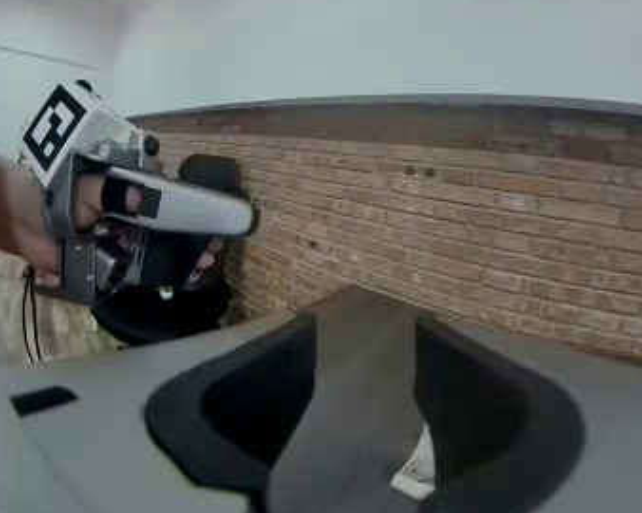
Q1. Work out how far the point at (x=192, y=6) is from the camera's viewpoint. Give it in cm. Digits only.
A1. 150.0

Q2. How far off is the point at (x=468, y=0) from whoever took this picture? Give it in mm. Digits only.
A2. 522

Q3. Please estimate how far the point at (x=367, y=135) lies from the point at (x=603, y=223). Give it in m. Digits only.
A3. 0.817

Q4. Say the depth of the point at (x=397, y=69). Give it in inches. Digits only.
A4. 28.0

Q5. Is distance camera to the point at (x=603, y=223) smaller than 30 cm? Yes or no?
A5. no

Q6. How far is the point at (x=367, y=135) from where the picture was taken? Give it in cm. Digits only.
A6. 96.9

